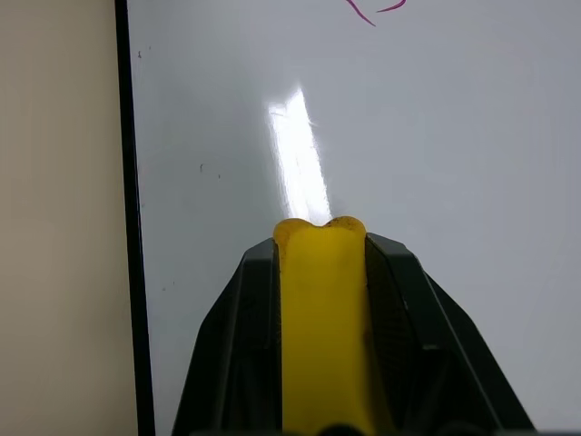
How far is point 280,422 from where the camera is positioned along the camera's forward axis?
7.0 cm

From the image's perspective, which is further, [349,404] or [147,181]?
[147,181]

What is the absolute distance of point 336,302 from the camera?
0.288ft

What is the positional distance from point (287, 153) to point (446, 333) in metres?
0.084

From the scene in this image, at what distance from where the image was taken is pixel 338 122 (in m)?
0.134

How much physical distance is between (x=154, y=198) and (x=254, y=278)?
0.059 metres

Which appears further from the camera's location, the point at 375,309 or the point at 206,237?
the point at 206,237

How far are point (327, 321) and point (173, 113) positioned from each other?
0.091 meters

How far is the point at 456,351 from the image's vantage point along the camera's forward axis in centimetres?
6.1

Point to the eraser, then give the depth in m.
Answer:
(322, 318), 0.086 m

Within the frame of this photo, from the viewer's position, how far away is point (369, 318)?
0.087 m

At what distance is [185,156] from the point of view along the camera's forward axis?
0.125 m

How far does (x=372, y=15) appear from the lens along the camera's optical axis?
5.80 inches

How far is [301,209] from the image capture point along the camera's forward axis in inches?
4.91

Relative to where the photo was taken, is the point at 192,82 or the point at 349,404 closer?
the point at 349,404

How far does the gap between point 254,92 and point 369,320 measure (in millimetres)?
92

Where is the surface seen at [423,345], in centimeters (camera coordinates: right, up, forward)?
(2.4, -2.2, 6.1)

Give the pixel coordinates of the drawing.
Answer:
[398, 5]

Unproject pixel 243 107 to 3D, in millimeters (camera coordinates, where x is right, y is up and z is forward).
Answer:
(-16, 41, 132)
